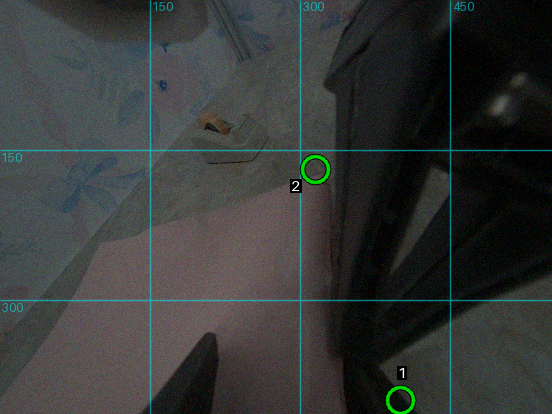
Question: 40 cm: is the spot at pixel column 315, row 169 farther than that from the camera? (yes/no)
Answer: no

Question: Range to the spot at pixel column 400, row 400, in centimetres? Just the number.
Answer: 6.0

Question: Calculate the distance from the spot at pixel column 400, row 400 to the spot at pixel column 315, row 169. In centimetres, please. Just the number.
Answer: 21.6

